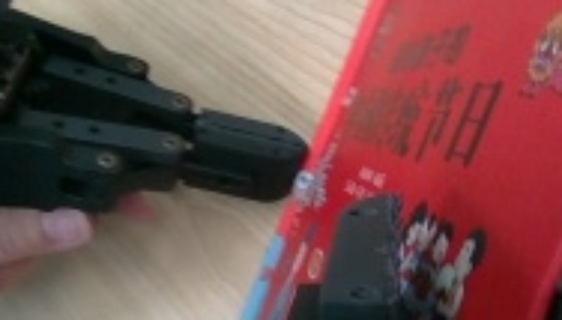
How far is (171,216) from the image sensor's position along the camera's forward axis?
0.947 ft

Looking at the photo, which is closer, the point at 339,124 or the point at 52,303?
the point at 339,124

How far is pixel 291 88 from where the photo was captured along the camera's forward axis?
0.267m

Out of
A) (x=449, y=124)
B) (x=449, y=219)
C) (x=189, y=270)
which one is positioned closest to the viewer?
(x=449, y=219)

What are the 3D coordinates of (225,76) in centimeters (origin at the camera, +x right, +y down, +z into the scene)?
(-2.2, -3.5, 28.8)

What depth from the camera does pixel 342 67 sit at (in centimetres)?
24.3

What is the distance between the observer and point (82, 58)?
0.258m

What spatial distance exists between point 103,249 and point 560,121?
10.13 inches

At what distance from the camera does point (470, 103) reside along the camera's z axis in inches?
4.67

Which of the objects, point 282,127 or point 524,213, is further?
point 282,127

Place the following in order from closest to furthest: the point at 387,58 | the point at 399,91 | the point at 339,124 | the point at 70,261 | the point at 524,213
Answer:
the point at 524,213
the point at 399,91
the point at 387,58
the point at 339,124
the point at 70,261

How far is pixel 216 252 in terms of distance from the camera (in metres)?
0.271

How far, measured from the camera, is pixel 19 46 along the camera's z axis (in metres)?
0.229

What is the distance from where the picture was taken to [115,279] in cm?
29.9

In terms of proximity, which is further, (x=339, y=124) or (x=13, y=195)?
(x=339, y=124)

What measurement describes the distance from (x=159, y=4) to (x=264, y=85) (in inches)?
3.05

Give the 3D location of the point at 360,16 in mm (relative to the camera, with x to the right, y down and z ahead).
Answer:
(31, -55, 255)

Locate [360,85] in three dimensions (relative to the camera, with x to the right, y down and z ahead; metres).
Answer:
(0.028, -0.026, 0.225)

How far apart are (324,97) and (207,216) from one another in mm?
70

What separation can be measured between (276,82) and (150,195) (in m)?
0.077

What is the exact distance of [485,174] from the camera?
9.7 centimetres

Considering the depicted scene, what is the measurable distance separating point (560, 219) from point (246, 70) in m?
0.217

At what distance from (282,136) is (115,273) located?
11.0cm
